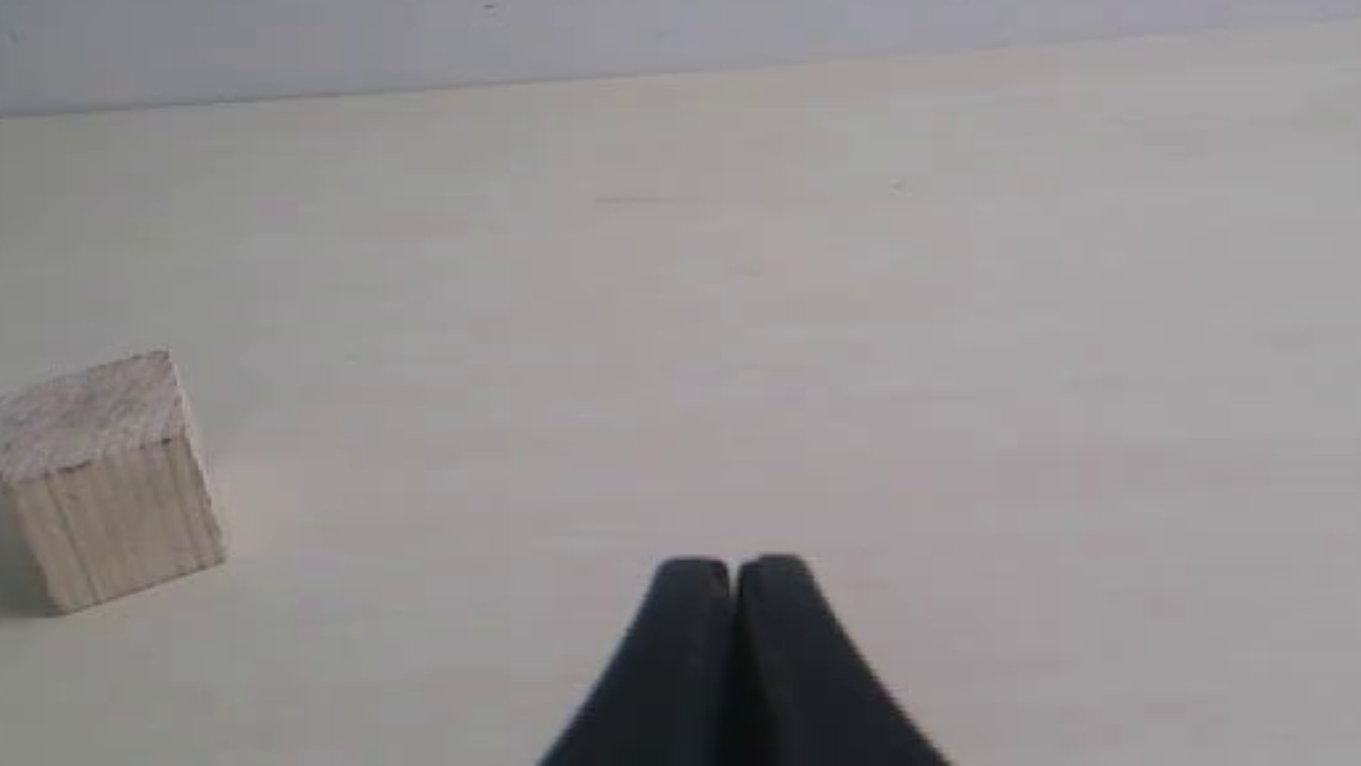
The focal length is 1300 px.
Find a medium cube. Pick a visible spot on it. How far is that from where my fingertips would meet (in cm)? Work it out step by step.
Where the fingertips would meet: pixel (732, 658), depth ≈ 12.0 cm
Medium cube: pixel (112, 476), depth ≈ 37.0 cm
Forward = object depth - fingertip depth = 37.0 - 12.0 = 25.0 cm
Right of the fingertips ≈ -17.2 cm
Down from the fingertips ≈ 1.8 cm
Distance = √(forward² + right² + down²) = √(25.0² + (-17.2)² + 1.8²) = 30.4 cm
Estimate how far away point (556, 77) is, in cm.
70.0
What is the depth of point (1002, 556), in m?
0.380
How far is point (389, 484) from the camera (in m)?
0.426
